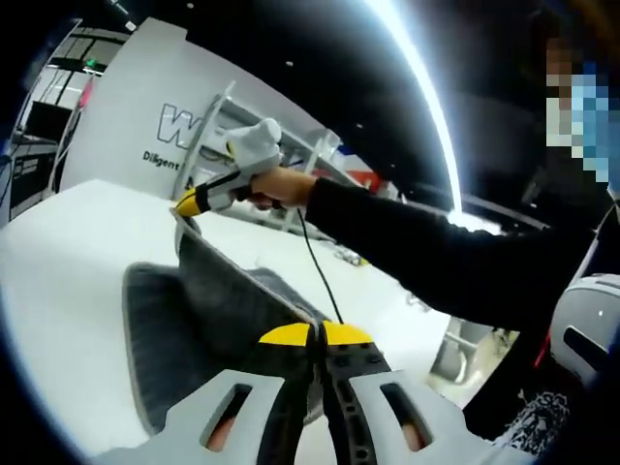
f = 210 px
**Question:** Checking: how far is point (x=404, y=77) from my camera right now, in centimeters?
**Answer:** 179.7 cm

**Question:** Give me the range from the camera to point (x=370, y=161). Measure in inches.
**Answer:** 175.9 in

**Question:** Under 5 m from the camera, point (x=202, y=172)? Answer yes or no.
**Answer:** Yes

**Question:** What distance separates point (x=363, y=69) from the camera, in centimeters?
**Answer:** 191.6 cm

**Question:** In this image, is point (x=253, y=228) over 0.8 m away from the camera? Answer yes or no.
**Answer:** Yes

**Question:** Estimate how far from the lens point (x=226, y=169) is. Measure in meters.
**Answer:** 2.537 m

